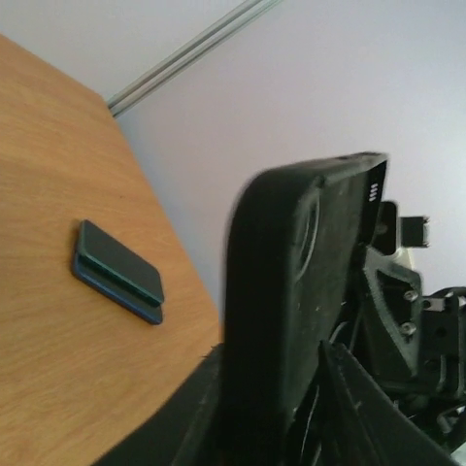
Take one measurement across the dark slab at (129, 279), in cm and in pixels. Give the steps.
Real size ≈ 14.2 cm
Edge pixels: (74, 243), (162, 302)
Apparent size = √((162 − 74)² + (302 − 243)²) = 106 px
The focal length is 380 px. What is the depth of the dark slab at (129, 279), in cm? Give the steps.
Depth = focal length × real size ÷ apparent size = 380 × 14.2 ÷ 106 = 50.9 cm
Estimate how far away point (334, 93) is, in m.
0.765
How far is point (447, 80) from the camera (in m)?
0.721
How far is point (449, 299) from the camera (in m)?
0.242
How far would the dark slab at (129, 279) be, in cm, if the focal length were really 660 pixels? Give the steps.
Depth = focal length × real size ÷ apparent size = 660 × 14.2 ÷ 106 = 88.4 cm
